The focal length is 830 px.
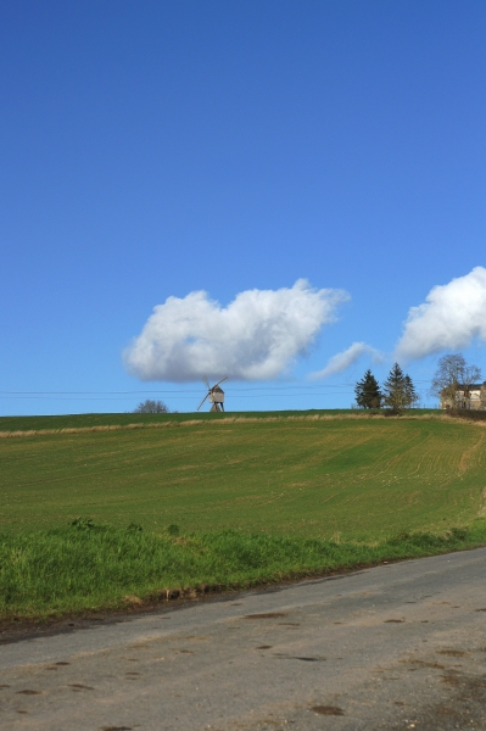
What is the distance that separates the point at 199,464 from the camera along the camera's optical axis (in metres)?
63.0

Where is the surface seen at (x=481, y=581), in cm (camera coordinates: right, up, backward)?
(421, -381, -1462)

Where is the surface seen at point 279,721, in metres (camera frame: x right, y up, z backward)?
(0.28, -2.71, -6.31)

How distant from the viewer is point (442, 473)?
190 feet

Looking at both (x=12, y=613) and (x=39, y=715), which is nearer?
(x=39, y=715)

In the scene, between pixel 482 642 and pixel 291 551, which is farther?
pixel 291 551

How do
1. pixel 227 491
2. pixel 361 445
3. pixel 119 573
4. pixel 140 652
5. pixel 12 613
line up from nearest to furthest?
pixel 140 652 < pixel 12 613 < pixel 119 573 < pixel 227 491 < pixel 361 445

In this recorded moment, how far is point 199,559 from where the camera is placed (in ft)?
50.7

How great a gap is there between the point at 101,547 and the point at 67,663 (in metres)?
6.62

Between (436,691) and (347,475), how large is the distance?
4978 centimetres

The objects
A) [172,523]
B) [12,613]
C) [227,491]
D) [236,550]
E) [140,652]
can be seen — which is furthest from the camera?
[227,491]

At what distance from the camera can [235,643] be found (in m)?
9.17

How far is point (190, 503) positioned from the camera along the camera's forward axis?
134 feet

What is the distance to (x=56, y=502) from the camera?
4178 centimetres

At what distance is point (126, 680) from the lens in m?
7.49

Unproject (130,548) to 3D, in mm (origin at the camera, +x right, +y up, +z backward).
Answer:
(-2043, -3342, -15109)

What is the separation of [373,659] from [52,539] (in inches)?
322

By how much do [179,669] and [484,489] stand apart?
4093cm

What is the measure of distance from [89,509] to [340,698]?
31621mm

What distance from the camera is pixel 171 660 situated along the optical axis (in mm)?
8297

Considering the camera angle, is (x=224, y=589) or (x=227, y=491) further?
(x=227, y=491)

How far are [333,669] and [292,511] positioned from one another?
28.7 metres

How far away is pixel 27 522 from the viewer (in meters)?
30.8
